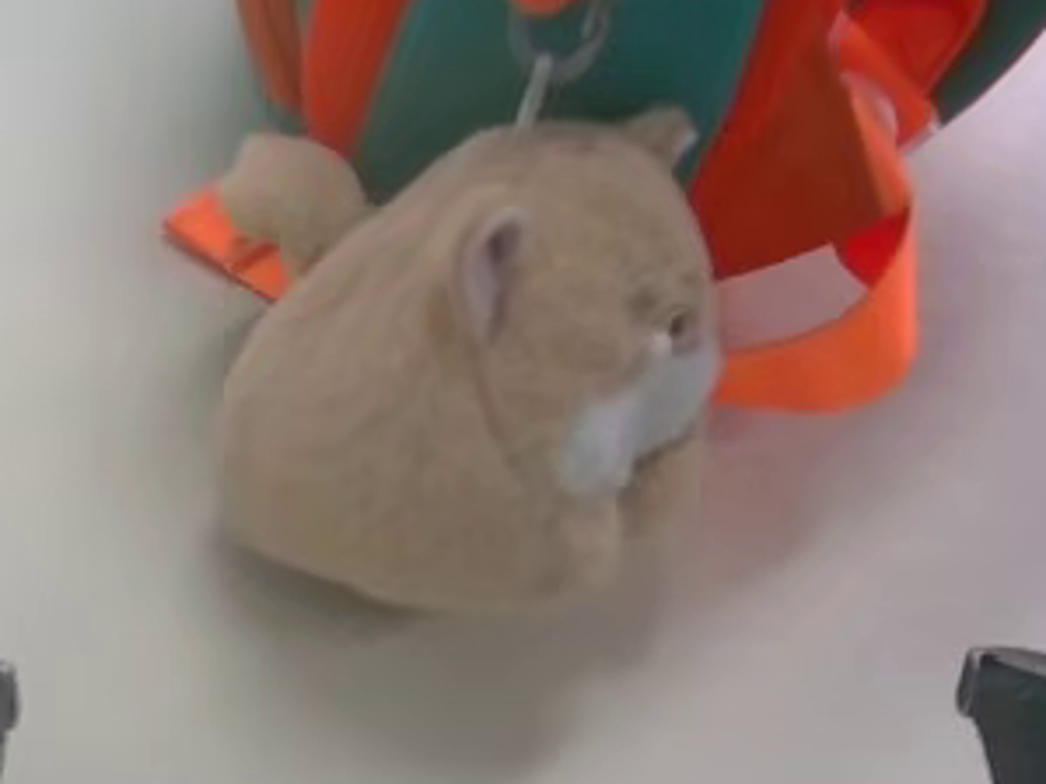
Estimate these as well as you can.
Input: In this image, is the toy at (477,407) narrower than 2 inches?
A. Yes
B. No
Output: B
